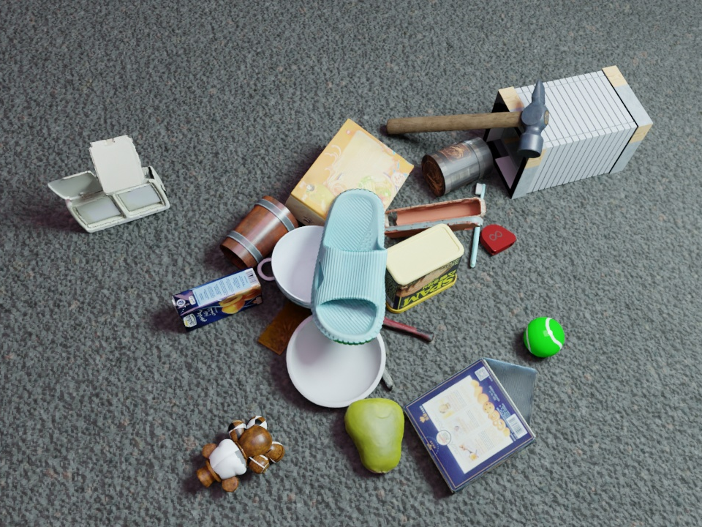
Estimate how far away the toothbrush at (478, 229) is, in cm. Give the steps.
Edge pixels: (480, 182), (472, 268)
Physical span across the line of sight ≈ 15.5 cm
Span in pixels = √((480 - 472)² + (268 - 182)²) = 86 px
Focal length ≈ 670 px
Depth = focal length × physical span / span in pixels = 670 × 15.5 / 86 = 120.8 cm
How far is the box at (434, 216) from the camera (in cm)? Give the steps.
Edge pixels: (385, 227), (485, 212)
Physical span across the line of sight ≈ 17.1 cm
Span in pixels = √((485 - 385)² + (227 - 212)²) = 101 px
Depth = focal length × physical span / span in pixels = 670 × 17.1 / 101 = 113.4 cm
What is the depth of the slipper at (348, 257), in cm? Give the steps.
Edge pixels: (352, 188), (346, 344)
Physical span across the line of sight ≈ 23.4 cm
Span in pixels = √((352 - 346)² + (344 - 188)²) = 156 px
Depth = focal length × physical span / span in pixels = 670 × 23.4 / 156 = 100.5 cm
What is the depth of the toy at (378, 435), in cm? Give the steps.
Edge pixels: (374, 397), (374, 472)
Physical span across the line of sight ≈ 11.1 cm
Span in pixels = 472 - 397 = 75 px
Depth = focal length × physical span / span in pixels = 670 × 11.1 / 75 = 99.2 cm
